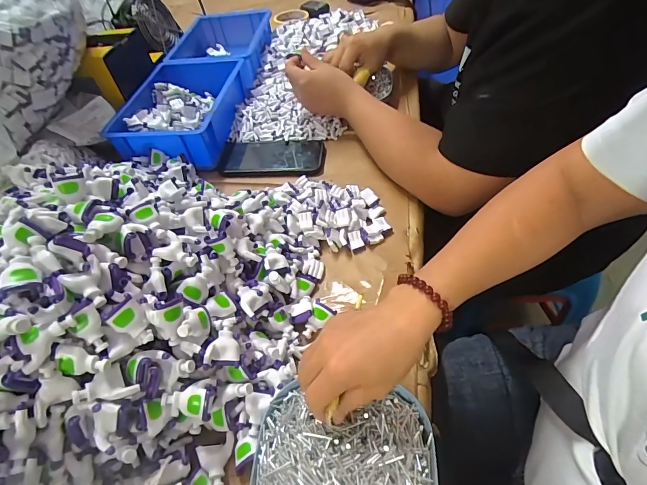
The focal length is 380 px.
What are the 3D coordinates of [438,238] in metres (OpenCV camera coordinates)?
(0.160, -0.006, 0.524)

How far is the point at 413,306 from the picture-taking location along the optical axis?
0.297 m

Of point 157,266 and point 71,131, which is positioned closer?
point 157,266

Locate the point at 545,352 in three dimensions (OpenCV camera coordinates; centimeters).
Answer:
(25.8, 12.8, 43.9)

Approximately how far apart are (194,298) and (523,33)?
418mm

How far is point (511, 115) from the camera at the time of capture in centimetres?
40.9

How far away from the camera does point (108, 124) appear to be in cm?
64.7

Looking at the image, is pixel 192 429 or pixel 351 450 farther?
pixel 192 429

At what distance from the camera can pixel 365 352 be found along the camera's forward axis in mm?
278

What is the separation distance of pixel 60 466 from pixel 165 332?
0.387 feet

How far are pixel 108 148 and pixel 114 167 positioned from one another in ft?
0.707

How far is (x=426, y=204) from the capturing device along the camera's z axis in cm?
51.9

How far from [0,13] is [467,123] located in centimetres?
62.7

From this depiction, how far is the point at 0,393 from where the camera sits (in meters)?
0.272

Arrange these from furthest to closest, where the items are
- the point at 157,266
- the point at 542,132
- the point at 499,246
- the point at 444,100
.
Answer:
the point at 444,100
the point at 542,132
the point at 157,266
the point at 499,246

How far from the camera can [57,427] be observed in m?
0.285

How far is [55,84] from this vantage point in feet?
1.952

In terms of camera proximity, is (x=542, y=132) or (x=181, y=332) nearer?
(x=181, y=332)

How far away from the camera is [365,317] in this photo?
303mm

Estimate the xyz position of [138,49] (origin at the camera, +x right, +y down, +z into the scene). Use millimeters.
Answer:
(-373, -388, 760)

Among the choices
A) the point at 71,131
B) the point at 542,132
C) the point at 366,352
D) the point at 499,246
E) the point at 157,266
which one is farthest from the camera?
the point at 71,131

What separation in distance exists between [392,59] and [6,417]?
2.508ft

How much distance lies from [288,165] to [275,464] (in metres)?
0.421
